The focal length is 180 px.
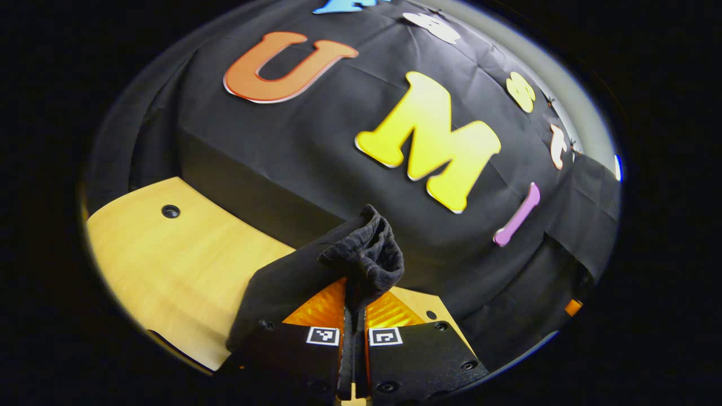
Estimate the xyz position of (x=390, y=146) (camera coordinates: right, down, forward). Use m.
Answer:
(0.068, -0.149, 0.366)

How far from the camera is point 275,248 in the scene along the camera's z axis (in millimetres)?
439

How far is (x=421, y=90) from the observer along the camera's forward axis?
12.34 inches

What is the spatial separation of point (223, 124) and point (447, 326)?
20.55 inches

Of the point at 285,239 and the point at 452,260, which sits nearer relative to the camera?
the point at 285,239

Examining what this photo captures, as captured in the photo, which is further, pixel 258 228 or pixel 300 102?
pixel 258 228

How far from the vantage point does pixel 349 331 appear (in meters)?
0.07

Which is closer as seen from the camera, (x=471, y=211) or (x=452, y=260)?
(x=471, y=211)

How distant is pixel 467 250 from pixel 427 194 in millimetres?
309

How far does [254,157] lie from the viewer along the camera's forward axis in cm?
34.3

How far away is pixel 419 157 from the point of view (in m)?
0.38

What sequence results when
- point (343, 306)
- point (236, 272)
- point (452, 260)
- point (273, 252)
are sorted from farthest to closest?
point (452, 260) → point (273, 252) → point (236, 272) → point (343, 306)

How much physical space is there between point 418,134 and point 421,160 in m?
0.07

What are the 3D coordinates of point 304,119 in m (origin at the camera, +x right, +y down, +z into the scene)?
(-0.114, -0.208, 0.324)

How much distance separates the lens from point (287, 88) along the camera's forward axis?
28.6 centimetres

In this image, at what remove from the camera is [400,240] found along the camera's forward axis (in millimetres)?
473

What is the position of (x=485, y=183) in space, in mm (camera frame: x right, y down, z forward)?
(362, -76, 424)

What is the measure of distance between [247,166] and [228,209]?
17.0 centimetres

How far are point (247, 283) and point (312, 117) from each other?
40.9 cm

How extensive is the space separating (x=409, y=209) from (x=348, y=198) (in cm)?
15.4

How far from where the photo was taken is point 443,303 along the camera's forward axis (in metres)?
0.68

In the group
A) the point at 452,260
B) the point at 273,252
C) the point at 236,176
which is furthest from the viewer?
the point at 452,260

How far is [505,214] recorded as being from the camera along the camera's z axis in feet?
1.57
